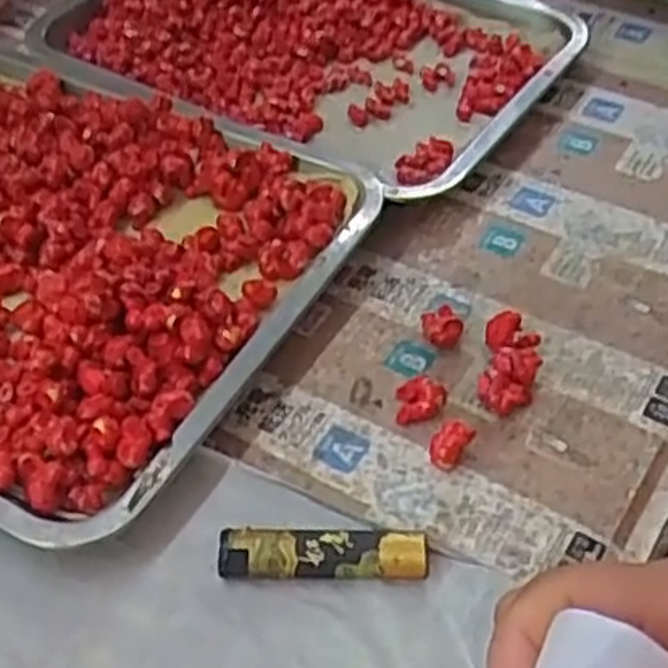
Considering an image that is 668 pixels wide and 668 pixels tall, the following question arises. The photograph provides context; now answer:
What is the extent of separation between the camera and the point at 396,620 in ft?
1.187

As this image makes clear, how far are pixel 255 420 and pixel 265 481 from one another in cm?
3.6

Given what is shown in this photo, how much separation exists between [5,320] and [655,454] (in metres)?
0.303

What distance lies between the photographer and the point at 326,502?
39.7 cm

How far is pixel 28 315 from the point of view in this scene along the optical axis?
454 millimetres

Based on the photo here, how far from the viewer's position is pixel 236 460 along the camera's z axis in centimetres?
40.9

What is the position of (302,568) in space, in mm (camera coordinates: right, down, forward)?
(-12, 91, 368)

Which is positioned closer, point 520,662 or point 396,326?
point 520,662

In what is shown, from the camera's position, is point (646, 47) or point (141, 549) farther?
point (646, 47)

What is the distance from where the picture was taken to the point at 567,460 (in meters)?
0.414

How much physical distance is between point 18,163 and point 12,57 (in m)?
0.119

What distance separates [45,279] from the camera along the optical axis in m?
0.466

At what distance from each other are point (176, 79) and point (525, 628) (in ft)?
1.396

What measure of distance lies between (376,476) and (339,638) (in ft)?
0.247

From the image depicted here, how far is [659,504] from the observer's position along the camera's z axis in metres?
0.406

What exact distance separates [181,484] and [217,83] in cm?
29.2

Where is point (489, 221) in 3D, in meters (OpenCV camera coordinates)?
(0.081, -0.059, 0.517)

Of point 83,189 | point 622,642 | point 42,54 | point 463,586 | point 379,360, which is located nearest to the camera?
point 622,642

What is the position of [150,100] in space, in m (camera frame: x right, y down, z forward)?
(-0.104, -0.132, 0.545)

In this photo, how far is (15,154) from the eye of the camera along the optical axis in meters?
0.527

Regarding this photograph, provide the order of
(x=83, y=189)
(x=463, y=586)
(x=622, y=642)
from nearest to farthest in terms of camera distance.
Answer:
(x=622, y=642), (x=463, y=586), (x=83, y=189)

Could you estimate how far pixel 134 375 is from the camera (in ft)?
1.369

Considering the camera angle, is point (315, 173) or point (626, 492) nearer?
point (626, 492)
